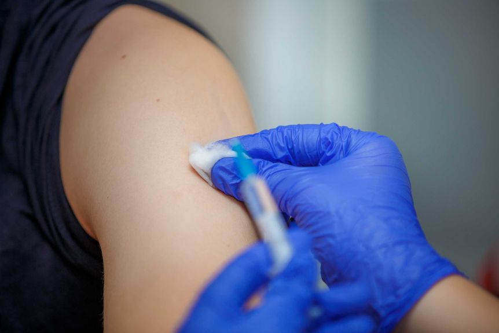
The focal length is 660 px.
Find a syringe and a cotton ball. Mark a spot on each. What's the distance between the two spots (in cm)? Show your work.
Syringe: pixel (263, 210), depth ≈ 32.0 cm
Cotton ball: pixel (208, 157), depth ≈ 40.6 cm
Gap in the image plane ≈ 4.2 cm
Depth gap = 40.6 - 32.0 = 8.6 cm
Distance = √(gap in the image plane² + depth gap²) = √(4.2² + 8.6²) = 9.6 cm
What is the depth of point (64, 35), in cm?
47.6
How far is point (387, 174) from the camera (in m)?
0.407
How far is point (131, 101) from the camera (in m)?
0.427
